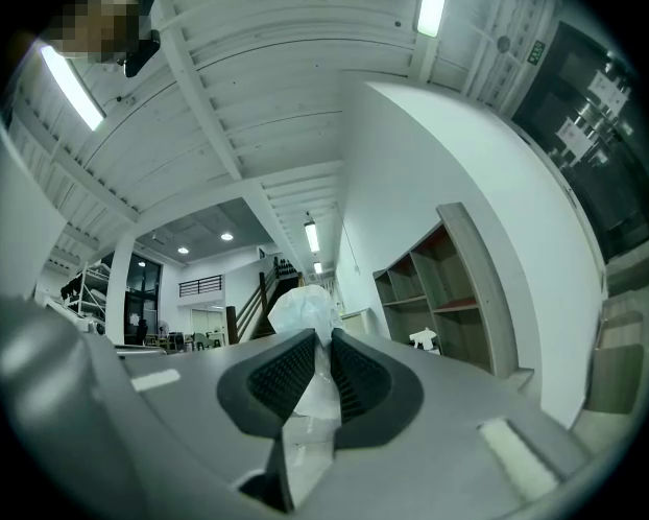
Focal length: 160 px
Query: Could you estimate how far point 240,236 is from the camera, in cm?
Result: 654.4
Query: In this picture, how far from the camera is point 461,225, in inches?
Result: 15.7
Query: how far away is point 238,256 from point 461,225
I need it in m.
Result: 7.599
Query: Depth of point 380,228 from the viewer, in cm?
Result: 119.4
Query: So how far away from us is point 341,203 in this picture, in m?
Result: 2.238
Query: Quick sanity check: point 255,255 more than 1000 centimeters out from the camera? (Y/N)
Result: N.
